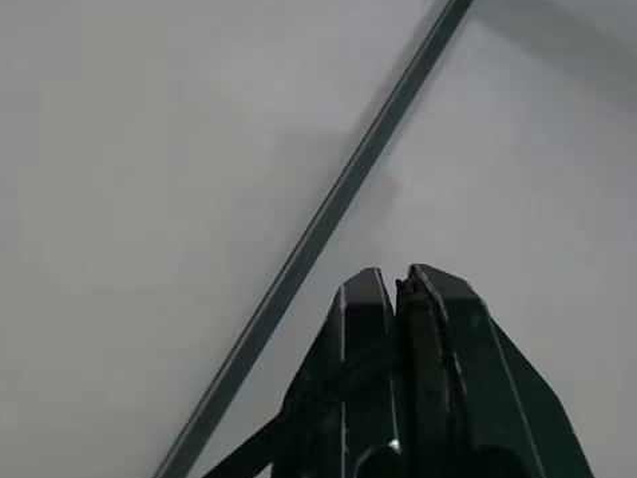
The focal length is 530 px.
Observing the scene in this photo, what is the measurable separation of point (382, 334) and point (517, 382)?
1.9 cm

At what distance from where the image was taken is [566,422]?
64 mm

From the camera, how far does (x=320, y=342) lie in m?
0.078

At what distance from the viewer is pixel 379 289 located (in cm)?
8.6

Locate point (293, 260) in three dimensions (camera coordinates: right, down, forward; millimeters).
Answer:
(-28, 25, 613)

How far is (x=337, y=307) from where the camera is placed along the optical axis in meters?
0.083

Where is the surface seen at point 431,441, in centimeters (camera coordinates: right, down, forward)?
(1.4, 2.5, 6.3)

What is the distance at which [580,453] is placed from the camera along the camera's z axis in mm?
61

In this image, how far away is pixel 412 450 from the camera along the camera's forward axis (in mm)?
63

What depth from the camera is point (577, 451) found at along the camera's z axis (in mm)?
61

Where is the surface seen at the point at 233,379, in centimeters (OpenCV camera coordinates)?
(-9.7, 16.1, 60.8)

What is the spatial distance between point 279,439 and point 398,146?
0.578 m

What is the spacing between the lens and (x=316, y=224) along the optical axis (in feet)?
2.005

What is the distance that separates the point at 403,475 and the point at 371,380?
1.2 cm

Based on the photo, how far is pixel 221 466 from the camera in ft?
0.224
